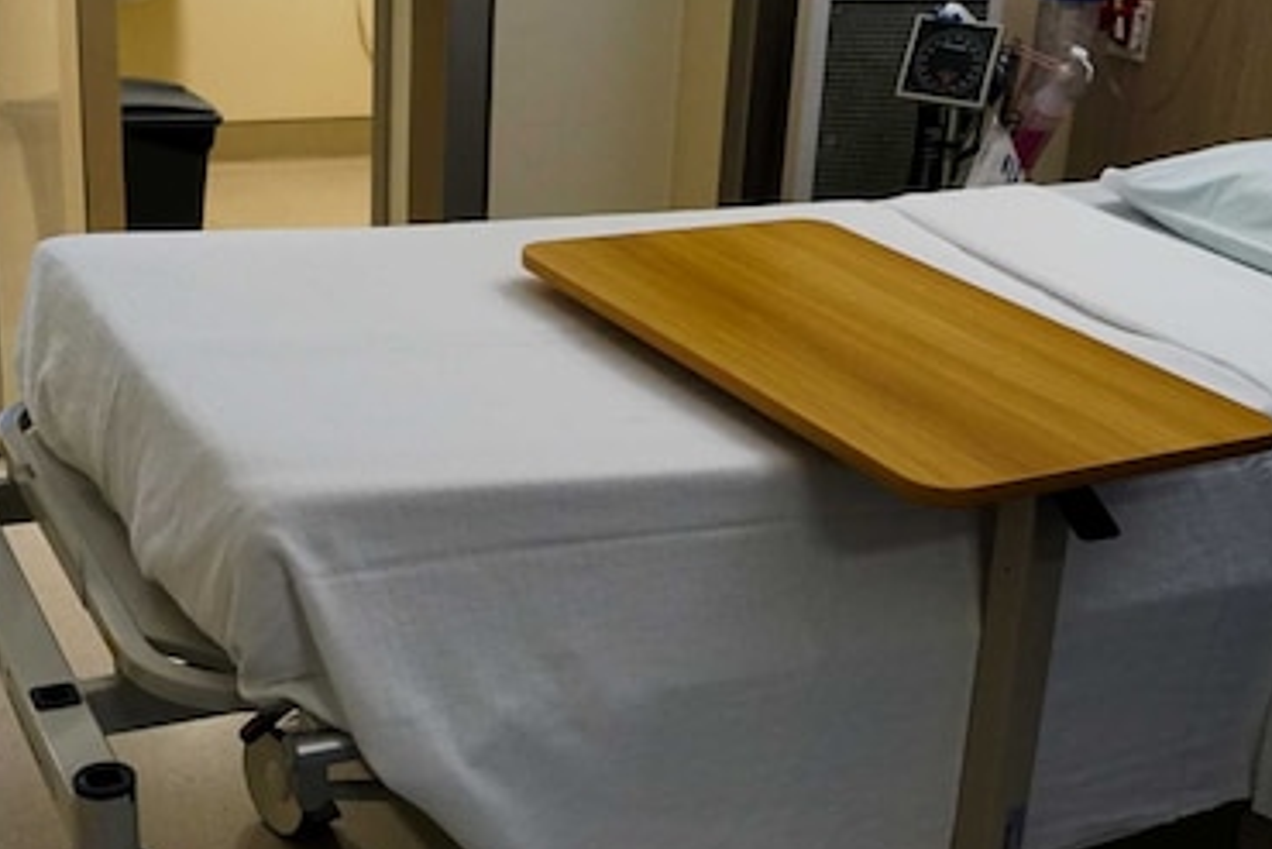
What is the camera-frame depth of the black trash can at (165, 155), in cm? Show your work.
Edge pixels: (170, 82), (170, 231)
Real size across the line of sight ≈ 33.3 cm
Apparent size = 231 - 82 = 149 px
Focal length ≈ 1870 px
Depth = focal length * real size / apparent size = 1870 * 33.3 / 149 = 417.9 cm
